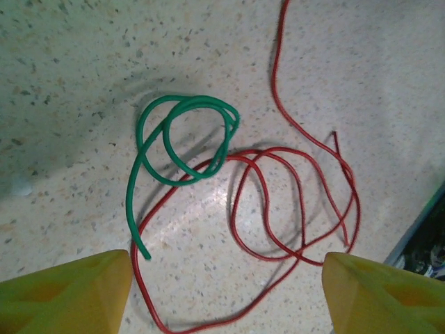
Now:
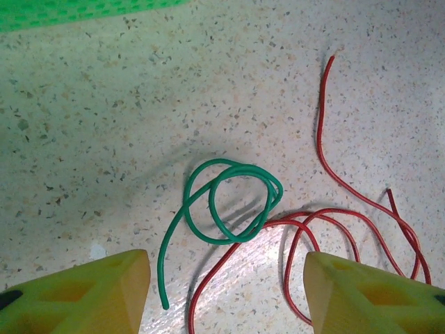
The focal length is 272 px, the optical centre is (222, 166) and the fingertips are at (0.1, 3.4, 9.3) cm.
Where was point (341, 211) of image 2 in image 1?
[289, 150]
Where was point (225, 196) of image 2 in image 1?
[173, 130]
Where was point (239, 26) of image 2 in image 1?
out of view
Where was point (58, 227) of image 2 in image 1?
out of view
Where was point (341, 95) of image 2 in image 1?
[300, 29]
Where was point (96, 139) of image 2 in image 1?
[6, 47]
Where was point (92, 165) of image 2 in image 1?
[4, 82]
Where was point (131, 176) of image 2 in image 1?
[59, 99]
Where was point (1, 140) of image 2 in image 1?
out of view
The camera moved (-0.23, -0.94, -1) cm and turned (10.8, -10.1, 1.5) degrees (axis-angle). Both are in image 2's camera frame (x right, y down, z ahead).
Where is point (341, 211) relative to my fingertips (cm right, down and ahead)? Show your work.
Match in image 1: (289, 150)
Lens distortion: small
Without the rotation = (289, 150) rotated by (-10.8, 10.1, -1.5) degrees = (344, 200)
Shift in y = 200 - 211 = -11 px
Pixels from centre = 200 - 166 = 34 px
Depth = (focal length * move down - pixels from centre * move ahead) / shift = (272 * (-0.94) - 34 * (-1)) / (-11) = (-255.68 - (-34)) / (-11) = -221.68 / (-11) = 20.2 cm
Right of the camera = (x - centre x) * depth / focal length = (341 - 222) * 20.2 / 272 = 8.8 cm
Down from the camera = (y - centre y) * depth / focal length = (211 - 166) * 20.2 / 272 = 3.3 cm
From the fingertips = (right, down, depth) - fingertips = (8.8, 3.3, 20.2) - (0.1, 3.4, 9.3) = (8.7, -0.1, 10.9) cm
Would the fingertips close on that exact spot? no
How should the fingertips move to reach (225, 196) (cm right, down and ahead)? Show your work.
Match in image 1: (173, 130)
Lens distortion: small
Without the rotation = (173, 130) rotated by (-10.8, 10.1, -1.5) degrees = (222, 182)
Shift in y = 182 - 196 = -14 px
Pixels from centre = 182 - 166 = 16 px
Depth = (focal length * move down - pixels from centre * move ahead) / shift = (272 * (-0.94) - 16 * (-1)) / (-14) = (-255.68 - (-16)) / (-14) = -239.68 / (-14) = 17.1 cm
Right of the camera = (x - centre x) * depth / focal length = (225 - 222) * 17.1 / 272 = 0.2 cm
Down from the camera = (y - centre y) * depth / focal length = (196 - 166) * 17.1 / 272 = 1.9 cm
From the fingertips = (right, down, depth) - fingertips = (0.2, 1.9, 17.1) - (0.1, 3.4, 9.3) = (0.1, -1.5, 7.8) cm
Would the fingertips close on that exact spot? no
